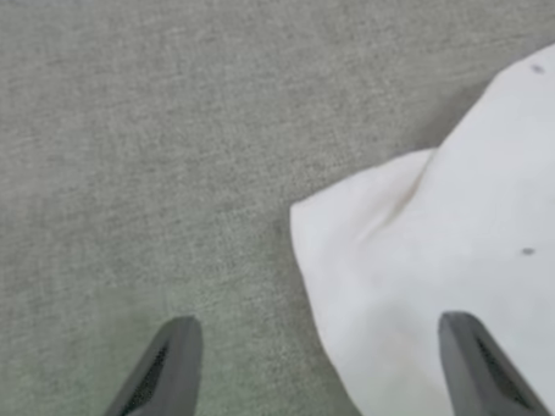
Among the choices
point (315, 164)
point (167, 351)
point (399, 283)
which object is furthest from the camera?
point (315, 164)

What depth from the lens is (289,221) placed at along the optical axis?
0.14 m

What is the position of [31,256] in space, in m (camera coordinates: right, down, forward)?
(-0.062, 0.013, 0.156)

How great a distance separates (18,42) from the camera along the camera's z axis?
0.617 ft

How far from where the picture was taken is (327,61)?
17.1cm

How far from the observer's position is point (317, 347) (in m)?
0.14

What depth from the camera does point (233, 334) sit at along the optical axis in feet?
0.46

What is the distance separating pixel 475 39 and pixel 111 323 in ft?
0.41

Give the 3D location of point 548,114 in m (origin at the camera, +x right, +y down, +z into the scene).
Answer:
(0.062, -0.022, 0.134)

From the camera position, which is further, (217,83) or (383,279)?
(217,83)

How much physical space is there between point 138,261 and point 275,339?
40 mm

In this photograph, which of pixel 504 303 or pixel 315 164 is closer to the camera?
pixel 504 303

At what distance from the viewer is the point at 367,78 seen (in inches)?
6.56

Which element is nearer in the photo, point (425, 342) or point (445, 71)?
point (425, 342)

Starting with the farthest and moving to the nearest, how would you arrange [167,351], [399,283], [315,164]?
1. [315,164]
2. [399,283]
3. [167,351]

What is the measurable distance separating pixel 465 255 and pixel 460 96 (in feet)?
0.18

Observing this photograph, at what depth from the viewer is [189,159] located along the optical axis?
0.16 meters

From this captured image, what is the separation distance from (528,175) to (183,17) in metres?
0.11

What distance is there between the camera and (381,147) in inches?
6.16

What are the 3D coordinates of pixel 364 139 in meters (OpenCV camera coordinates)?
(0.023, -0.018, 0.158)

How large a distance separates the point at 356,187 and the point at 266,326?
39mm

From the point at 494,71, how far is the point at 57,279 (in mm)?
127

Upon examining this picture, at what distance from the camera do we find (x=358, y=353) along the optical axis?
0.13 m
